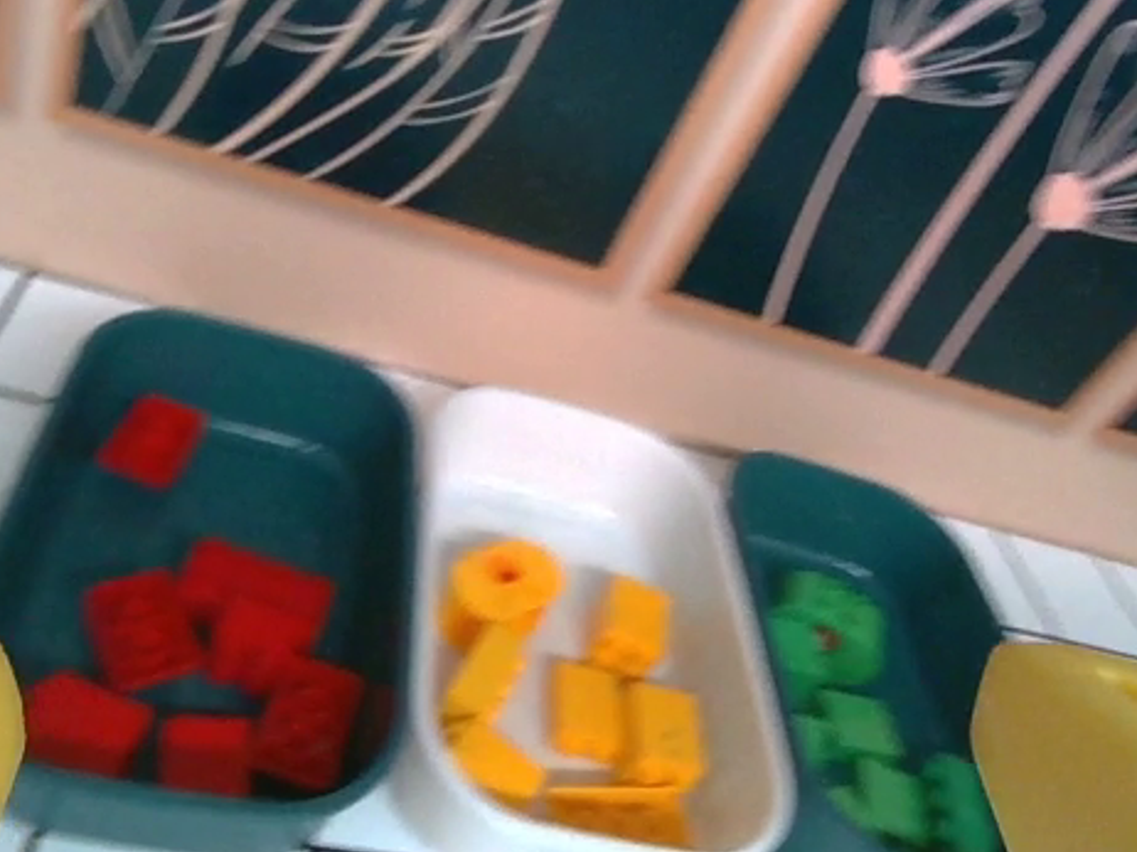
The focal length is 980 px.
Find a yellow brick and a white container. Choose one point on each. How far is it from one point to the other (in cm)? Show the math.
Yellow brick: at (589, 725), depth ≈ 44.3 cm
White container: at (567, 478), depth ≈ 55.3 cm
Difference across the image ≈ 9.6 cm
Depth difference = 55.3 - 44.3 = 11.0 cm
Total distance = √(difference across the image² + depth difference²) = √(9.6² + 11.0²) = 14.6 cm
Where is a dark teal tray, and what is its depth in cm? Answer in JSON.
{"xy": [299, 476], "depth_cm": 51.3}
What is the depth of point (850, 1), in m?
0.485
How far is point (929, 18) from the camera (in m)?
0.491
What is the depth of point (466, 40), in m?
0.491
